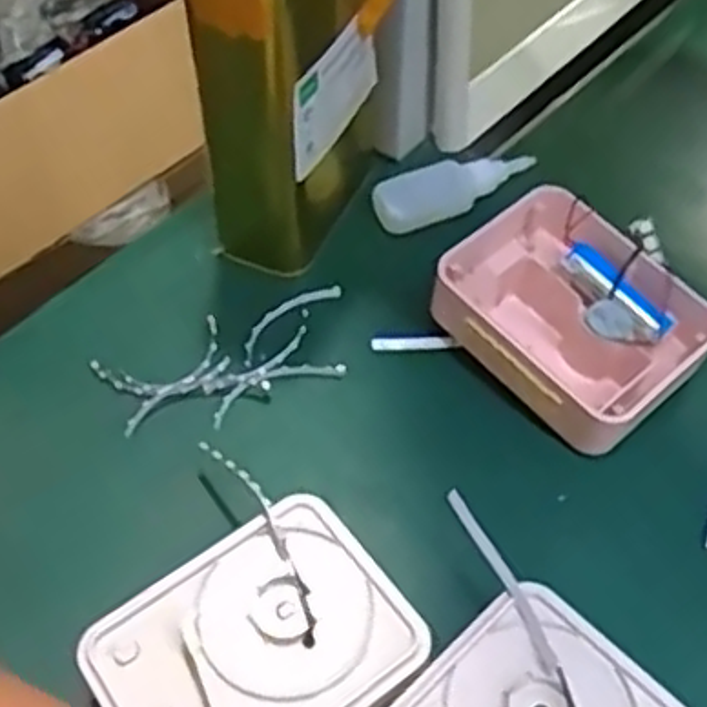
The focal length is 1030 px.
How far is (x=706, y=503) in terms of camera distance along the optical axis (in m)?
0.516

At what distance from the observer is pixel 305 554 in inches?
17.99

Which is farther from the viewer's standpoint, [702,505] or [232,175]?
[232,175]

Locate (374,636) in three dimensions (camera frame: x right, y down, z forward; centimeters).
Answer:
(0.9, 11.8, 43.9)

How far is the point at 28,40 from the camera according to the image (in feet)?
4.391

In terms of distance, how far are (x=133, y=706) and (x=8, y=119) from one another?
0.993m

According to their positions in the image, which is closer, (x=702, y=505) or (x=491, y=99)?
(x=702, y=505)

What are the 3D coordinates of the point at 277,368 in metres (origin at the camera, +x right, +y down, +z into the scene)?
(-0.042, 0.008, 0.565)

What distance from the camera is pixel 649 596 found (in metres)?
0.493

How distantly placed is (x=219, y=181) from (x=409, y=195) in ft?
0.397

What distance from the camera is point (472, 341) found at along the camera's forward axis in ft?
1.793

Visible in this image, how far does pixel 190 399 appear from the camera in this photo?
55.4cm

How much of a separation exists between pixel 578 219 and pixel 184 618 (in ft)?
0.973

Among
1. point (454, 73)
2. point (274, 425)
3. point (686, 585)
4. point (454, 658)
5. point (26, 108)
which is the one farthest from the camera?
point (26, 108)

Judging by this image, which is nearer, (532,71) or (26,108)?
(532,71)

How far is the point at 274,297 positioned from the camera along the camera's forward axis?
589 millimetres

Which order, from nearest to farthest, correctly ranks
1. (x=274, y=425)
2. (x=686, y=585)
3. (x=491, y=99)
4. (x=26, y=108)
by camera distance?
1. (x=686, y=585)
2. (x=274, y=425)
3. (x=491, y=99)
4. (x=26, y=108)

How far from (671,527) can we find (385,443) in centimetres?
14.6

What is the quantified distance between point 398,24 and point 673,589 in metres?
0.335

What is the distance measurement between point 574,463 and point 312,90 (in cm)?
23.3

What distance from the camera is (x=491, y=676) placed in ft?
1.403

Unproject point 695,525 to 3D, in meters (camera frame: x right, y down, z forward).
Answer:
(0.165, 0.083, 0.510)

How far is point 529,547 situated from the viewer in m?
0.503
